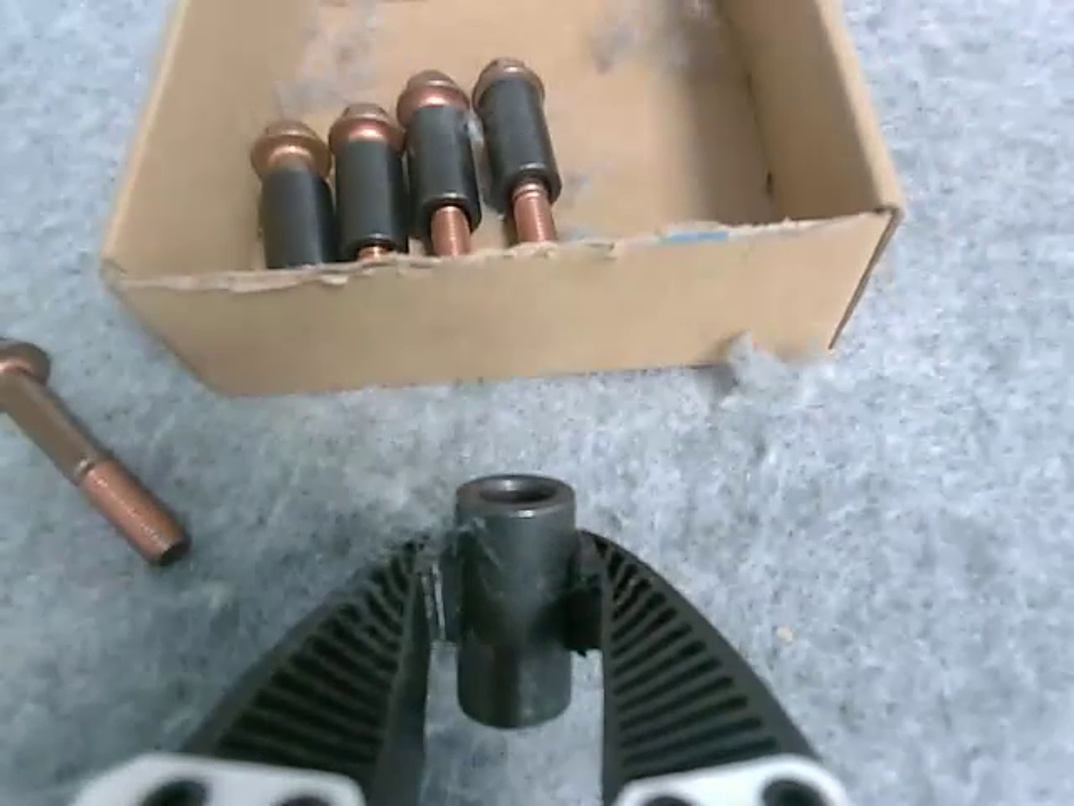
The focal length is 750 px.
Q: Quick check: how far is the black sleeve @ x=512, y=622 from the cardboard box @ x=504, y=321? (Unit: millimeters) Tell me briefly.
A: The Euclidean distance from the black sleeve @ x=512, y=622 to the cardboard box @ x=504, y=321 measures 67 mm.
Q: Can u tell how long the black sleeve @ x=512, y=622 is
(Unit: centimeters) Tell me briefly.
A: Measured end to end, the black sleeve @ x=512, y=622 is approximately 3.7 cm.
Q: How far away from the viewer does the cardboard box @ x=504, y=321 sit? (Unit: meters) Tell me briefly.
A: Relative to the camera, the cardboard box @ x=504, y=321 sits at a depth of 0.156 m.
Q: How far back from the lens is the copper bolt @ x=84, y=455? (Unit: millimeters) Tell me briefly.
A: Looking through the camera, the copper bolt @ x=84, y=455 is about 168 mm away.
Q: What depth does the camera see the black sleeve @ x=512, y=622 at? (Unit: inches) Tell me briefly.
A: Looking through the camera, the black sleeve @ x=512, y=622 is about 4.3 in away.
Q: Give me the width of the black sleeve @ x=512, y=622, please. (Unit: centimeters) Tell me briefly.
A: Width-wise, the black sleeve @ x=512, y=622 comes in at 1.6 cm.
